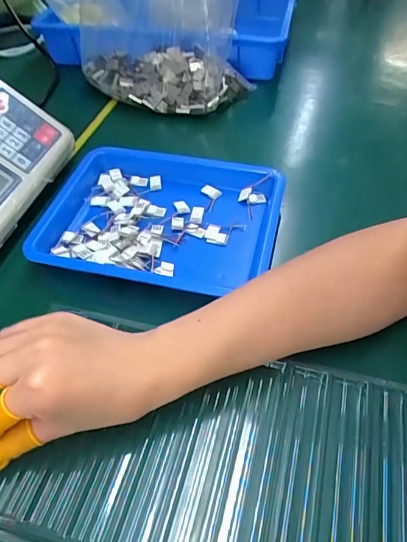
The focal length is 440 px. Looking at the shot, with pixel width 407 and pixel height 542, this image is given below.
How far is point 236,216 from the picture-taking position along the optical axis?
436 millimetres

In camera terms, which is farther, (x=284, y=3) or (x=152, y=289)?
(x=284, y=3)

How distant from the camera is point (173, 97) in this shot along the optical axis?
1.828ft

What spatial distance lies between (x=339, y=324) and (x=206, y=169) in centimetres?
22.6

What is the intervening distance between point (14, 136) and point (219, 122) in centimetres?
25.5

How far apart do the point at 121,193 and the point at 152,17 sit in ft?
1.229

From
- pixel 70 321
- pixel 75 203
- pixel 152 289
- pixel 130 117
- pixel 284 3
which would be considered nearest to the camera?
pixel 70 321

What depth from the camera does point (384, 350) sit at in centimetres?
33.5

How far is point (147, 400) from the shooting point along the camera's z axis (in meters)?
0.274

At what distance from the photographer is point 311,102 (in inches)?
22.61

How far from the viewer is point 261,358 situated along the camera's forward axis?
0.306 metres

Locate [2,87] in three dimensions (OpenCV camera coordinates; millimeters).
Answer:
(-211, -192, 456)

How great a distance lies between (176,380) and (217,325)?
4.6cm

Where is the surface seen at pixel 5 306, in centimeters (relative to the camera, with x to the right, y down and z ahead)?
(-17.7, 3.1, 39.0)

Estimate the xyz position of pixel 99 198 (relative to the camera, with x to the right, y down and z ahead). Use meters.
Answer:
(-0.109, -0.075, 0.455)

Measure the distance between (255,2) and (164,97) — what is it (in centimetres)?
31.7

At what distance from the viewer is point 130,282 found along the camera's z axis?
1.196 feet

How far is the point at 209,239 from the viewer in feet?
1.358

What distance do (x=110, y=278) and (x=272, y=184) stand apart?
191mm

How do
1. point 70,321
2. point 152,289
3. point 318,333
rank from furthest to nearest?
point 152,289 → point 318,333 → point 70,321

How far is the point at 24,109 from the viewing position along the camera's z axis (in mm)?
463

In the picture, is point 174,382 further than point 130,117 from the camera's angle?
No

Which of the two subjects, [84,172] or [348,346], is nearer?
[348,346]
